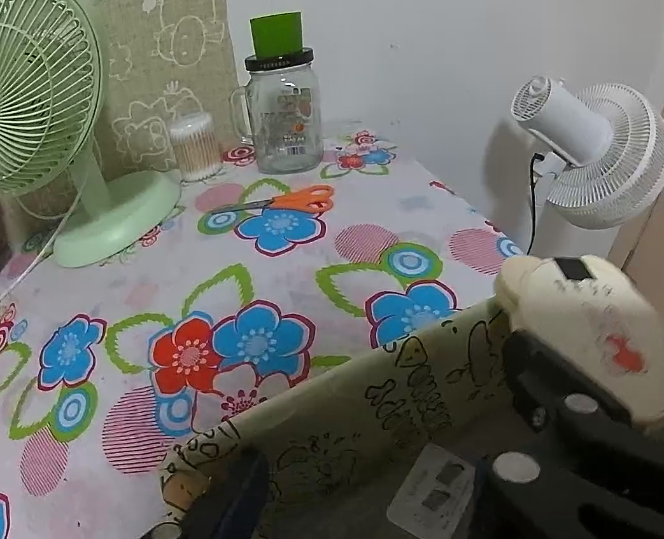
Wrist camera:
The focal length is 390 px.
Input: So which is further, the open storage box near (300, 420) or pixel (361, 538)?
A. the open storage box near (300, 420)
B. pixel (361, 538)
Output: B
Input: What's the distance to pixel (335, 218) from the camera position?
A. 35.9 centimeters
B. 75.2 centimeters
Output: A
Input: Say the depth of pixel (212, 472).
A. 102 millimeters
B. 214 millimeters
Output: A
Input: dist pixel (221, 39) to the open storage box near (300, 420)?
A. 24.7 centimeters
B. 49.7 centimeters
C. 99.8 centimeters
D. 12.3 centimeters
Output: B
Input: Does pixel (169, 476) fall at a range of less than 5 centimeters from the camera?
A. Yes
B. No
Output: B
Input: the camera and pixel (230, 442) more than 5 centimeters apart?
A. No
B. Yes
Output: B
